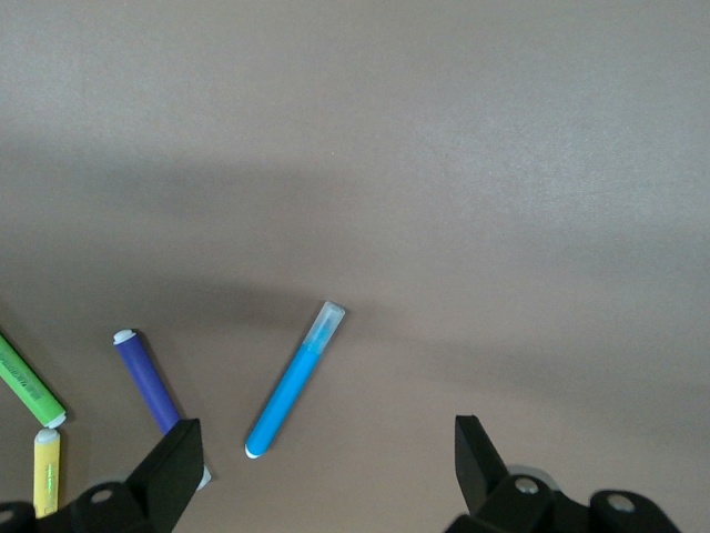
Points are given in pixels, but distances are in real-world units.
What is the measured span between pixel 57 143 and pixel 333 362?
238 mm

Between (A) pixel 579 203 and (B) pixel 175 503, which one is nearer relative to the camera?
(B) pixel 175 503

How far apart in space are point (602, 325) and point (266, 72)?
283 millimetres

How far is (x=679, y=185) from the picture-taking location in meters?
0.277

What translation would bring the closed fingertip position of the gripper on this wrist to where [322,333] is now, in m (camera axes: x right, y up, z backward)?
(-0.014, 0.014, -0.134)

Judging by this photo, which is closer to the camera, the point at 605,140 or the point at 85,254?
the point at 605,140

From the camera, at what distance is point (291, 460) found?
0.330 metres

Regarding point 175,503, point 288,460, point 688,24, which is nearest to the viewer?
point 175,503

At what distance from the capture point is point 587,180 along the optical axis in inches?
10.93

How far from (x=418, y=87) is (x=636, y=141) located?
14.3cm

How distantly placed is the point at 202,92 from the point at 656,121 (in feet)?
0.945

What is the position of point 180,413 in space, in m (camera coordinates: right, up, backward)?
(-0.134, -0.110, -0.323)

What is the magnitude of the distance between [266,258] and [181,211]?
65 mm

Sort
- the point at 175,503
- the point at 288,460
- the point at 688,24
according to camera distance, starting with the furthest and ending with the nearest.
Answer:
the point at 288,460, the point at 688,24, the point at 175,503

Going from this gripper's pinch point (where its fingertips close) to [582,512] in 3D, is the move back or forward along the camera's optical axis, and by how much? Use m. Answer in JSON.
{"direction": "back", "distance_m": 0.063}

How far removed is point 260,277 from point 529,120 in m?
0.205

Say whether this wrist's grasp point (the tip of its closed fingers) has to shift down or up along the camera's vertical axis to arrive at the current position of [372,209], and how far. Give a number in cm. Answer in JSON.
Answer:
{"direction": "up", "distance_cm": 9.9}

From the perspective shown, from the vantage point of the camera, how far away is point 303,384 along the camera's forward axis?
30.8 centimetres

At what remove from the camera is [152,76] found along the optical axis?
271 millimetres

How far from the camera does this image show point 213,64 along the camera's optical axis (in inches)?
10.57

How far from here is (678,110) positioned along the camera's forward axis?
0.266 metres

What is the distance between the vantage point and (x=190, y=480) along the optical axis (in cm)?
13.9

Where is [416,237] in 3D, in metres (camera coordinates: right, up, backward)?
(0.040, 0.021, -0.289)

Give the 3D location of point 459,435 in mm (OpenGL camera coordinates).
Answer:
(33, -55, -140)

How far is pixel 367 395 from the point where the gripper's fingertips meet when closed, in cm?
15.7

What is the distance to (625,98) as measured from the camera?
266 millimetres
